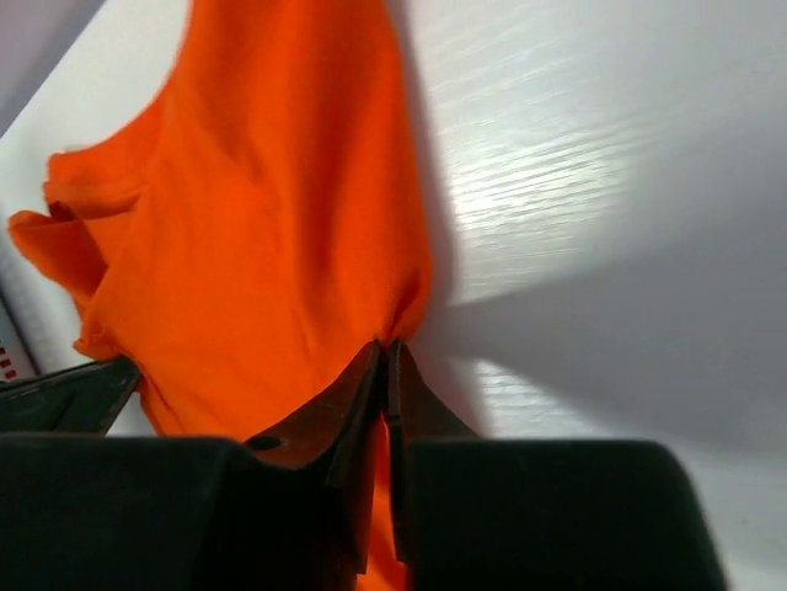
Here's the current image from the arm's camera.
(1) Determine the left-right offset of the orange cloth @ 236,240 from the fingertips.
Solution: 5.8 cm to the left
(2) Can you tell how far the orange cloth @ 236,240 is from the camera?
Solution: 18.3 cm
